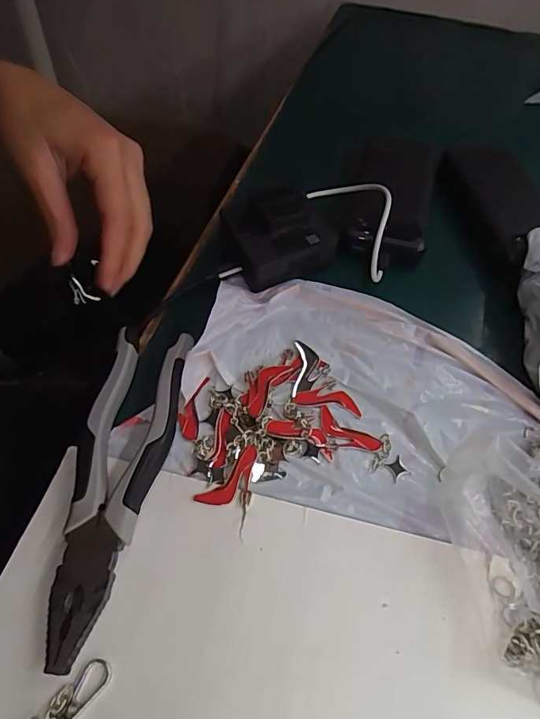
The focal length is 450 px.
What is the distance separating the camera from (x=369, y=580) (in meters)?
0.256

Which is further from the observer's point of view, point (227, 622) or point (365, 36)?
point (365, 36)

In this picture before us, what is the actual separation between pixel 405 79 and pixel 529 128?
0.417m

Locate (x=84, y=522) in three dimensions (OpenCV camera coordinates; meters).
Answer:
(-0.102, 0.090, 0.254)

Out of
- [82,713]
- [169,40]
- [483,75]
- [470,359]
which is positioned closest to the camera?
[82,713]

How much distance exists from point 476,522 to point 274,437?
0.131 m

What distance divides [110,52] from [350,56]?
596mm

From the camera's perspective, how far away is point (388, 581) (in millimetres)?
256

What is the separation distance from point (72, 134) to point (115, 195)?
0.125 feet

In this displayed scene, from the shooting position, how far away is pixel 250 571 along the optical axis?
0.260m

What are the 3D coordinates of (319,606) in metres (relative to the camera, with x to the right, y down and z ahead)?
(0.027, 0.135, 0.251)

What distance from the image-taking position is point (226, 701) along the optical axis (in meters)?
0.229

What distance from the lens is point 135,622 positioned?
9.58 inches

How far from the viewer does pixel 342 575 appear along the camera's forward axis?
25.9 centimetres

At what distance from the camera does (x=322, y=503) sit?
0.278 m

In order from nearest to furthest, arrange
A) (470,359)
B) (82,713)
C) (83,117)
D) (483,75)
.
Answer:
(82,713)
(83,117)
(470,359)
(483,75)

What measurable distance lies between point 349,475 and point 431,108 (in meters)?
0.923

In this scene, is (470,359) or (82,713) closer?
(82,713)

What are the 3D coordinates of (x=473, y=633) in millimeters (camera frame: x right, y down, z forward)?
(108, 145, 242)

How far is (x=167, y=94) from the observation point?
106.2 cm

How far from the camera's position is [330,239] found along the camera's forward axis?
0.361 meters

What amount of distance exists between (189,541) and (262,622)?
59 mm
